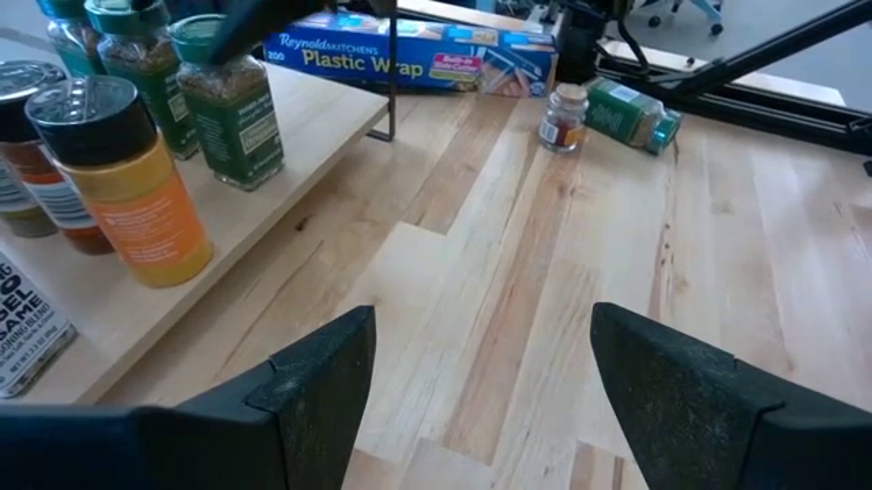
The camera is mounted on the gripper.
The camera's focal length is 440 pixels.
Scanning the image column by column from left to right, which do you reach first, the small jar @ (x=562, y=127) or the black lid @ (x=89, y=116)? -> The black lid
Does nudging the small jar @ (x=562, y=127) on its left side, as the camera sees it, move it farther or closer, relative to the green-lidded jar @ (x=225, y=89)? -> Farther
To slide the black lid away from the green-lidded jar @ (x=225, y=89), which way do I push it, left or right, from the camera's view? -> Left
